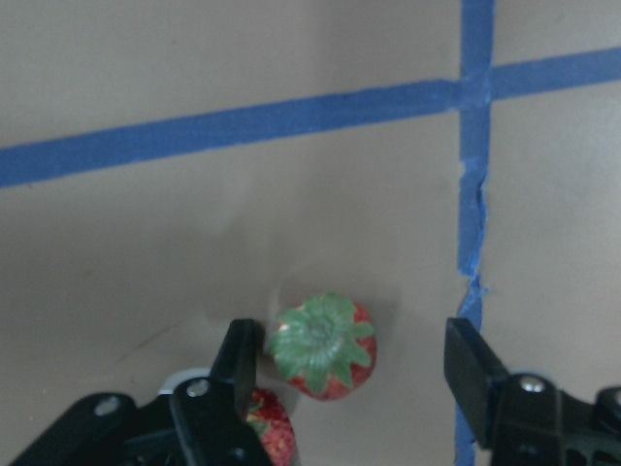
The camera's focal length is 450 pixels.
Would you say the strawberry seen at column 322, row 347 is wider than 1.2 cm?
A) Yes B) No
A
